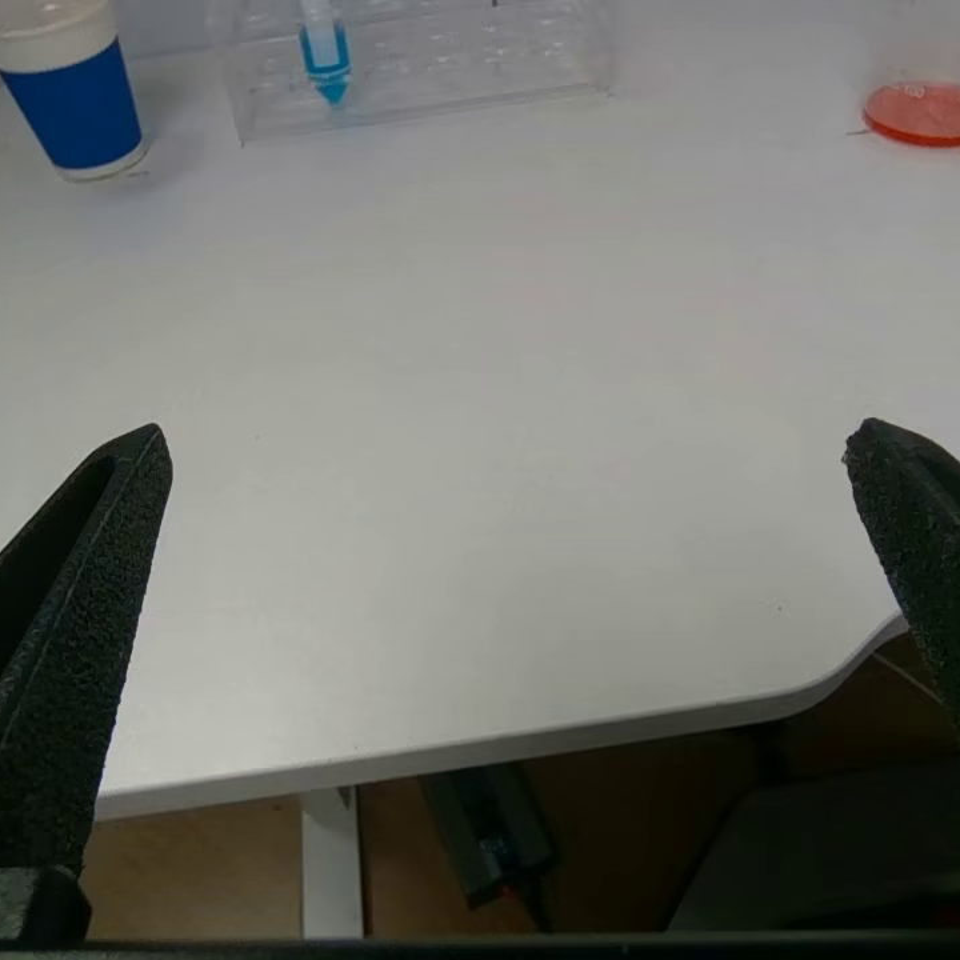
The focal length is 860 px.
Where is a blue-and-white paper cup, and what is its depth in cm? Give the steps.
Location: (95, 122)
Endpoints: (13, 96), (124, 68)
Apparent size = √((124 − 13)² + (96 − 68)²) = 114 px
Real size ≈ 6.4 cm
Distance from the camera = focal length × real size / apparent size = 860 × 6.4 / 114 = 48.3 cm
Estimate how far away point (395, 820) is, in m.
0.890
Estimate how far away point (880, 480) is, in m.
0.116
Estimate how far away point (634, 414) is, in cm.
34.9
